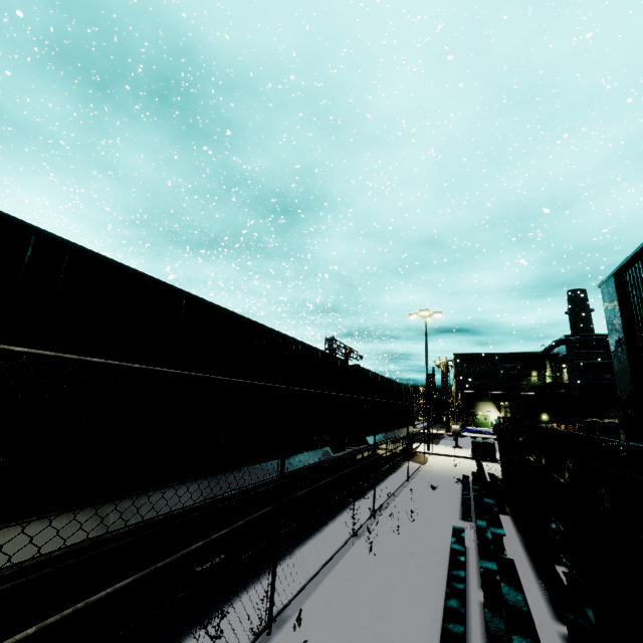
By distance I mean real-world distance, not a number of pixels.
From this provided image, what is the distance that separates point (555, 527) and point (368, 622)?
617 cm

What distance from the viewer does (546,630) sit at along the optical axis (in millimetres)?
4508

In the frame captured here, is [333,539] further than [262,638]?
Yes

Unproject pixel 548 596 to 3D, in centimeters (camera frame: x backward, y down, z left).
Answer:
(-538, 459, -379)

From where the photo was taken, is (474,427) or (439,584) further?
(474,427)

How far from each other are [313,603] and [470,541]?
180 inches

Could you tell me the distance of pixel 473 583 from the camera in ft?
18.5

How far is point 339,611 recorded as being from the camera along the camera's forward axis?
465 centimetres

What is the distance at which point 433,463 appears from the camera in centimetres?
1806

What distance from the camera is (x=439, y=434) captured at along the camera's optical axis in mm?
39500

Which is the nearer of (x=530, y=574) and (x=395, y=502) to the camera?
(x=530, y=574)

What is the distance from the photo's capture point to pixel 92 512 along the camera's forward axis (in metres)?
3.00

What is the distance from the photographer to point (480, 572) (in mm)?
6004

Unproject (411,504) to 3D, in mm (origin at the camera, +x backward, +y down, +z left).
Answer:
(-10070, 5743, -2817)

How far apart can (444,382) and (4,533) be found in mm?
47957

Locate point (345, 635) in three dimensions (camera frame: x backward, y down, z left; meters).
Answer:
(-4.18, 4.08, -0.31)

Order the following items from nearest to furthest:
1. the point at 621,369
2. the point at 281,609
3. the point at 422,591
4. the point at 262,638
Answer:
the point at 262,638 < the point at 281,609 < the point at 422,591 < the point at 621,369

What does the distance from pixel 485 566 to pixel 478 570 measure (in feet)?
2.70

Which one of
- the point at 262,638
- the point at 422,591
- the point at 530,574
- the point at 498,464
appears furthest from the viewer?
the point at 498,464

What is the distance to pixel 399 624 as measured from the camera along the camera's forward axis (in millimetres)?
4449

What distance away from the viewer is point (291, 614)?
4.53 m

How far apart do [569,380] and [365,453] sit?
50529 mm

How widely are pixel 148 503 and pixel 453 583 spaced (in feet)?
15.0
